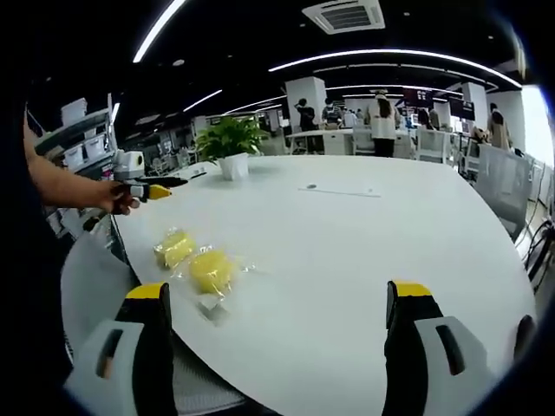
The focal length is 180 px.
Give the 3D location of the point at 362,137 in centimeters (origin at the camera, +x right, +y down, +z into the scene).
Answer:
(142.9, -114.0, 272.4)

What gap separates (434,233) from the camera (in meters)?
0.294

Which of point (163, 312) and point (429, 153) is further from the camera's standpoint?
point (429, 153)

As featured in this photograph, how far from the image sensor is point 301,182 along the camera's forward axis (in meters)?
0.720

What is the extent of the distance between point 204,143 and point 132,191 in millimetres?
591

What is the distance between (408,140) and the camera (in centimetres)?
219.7

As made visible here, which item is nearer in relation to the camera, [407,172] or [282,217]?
[282,217]

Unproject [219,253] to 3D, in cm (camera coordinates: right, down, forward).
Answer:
(-10.8, 9.0, 31.4)

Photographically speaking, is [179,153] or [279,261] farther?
[179,153]

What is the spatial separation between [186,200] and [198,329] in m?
0.658

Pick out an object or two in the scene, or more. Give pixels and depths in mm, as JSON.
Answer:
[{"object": "white table", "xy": [347, 252], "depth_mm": 321}, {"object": "potted green plant", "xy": [230, 139], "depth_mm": 796}]

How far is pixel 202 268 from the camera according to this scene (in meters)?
0.280

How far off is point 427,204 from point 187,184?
120.4 cm

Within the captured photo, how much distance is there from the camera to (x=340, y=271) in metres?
0.282

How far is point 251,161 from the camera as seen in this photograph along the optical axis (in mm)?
1329

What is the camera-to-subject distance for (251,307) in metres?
0.243

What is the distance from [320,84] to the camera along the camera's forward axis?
487.5 centimetres

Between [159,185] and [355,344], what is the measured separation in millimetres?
448
